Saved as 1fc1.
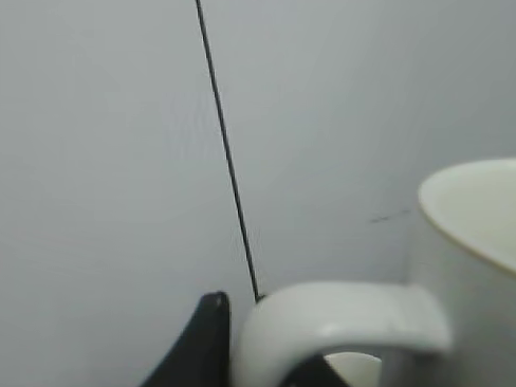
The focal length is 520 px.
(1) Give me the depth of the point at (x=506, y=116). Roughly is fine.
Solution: 53 centimeters.
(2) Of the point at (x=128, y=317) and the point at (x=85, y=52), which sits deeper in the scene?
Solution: The point at (x=128, y=317).
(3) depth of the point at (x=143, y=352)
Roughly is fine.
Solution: 47 centimeters.
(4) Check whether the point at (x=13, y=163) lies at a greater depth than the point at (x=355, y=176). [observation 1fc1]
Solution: No.
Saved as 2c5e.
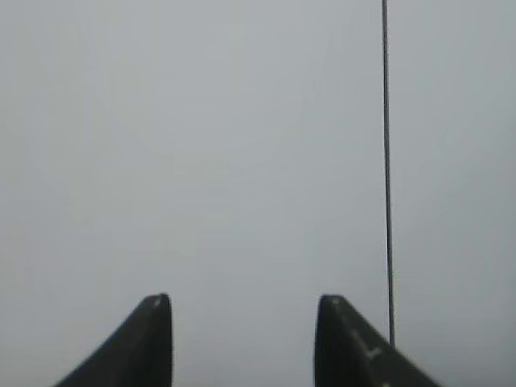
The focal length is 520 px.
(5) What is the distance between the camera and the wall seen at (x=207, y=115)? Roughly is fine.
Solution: 44 centimeters.
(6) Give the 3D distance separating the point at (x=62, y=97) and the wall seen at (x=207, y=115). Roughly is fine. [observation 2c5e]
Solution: 12 centimeters.
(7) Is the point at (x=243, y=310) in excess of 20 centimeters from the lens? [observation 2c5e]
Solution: Yes.
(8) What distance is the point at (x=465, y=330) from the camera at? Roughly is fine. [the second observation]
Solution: 49 centimeters.
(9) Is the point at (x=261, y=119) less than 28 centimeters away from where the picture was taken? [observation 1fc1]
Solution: No.
